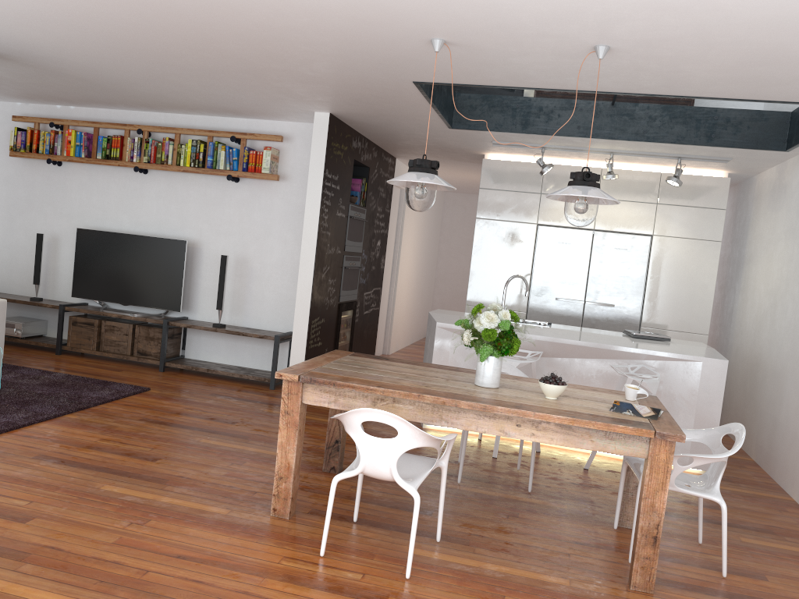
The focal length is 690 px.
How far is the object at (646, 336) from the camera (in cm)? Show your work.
Edge pixels: (622, 332), (670, 339)
Physical span ~ 40.1 cm
Apparent span = sqrt((670 - 622)**2 + (339 - 332)**2) = 49 px
Distance from the camera = focal length * physical span / apparent span = 690 * 40.1 / 49 = 564.7 cm
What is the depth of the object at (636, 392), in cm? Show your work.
Edge pixels: (624, 393), (648, 393)
Physical span ~ 12.5 cm
Apparent span = 648 - 624 = 24 px
Distance from the camera = focal length * physical span / apparent span = 690 * 12.5 / 24 = 359.4 cm
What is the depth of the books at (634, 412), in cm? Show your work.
Edge pixels: (612, 405), (660, 415)
Physical span ~ 24.3 cm
Apparent span = sqrt((660 - 612)**2 + (415 - 405)**2) = 49 px
Distance from the camera = focal length * physical span / apparent span = 690 * 24.3 / 49 = 342.2 cm
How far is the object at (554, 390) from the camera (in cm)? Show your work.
Edge pixels: (538, 382), (567, 386)
Physical span ~ 14.7 cm
Apparent span = sqrt((567 - 538)**2 + (386 - 382)**2) = 29 px
Distance from the camera = focal length * physical span / apparent span = 690 * 14.7 / 29 = 349.8 cm
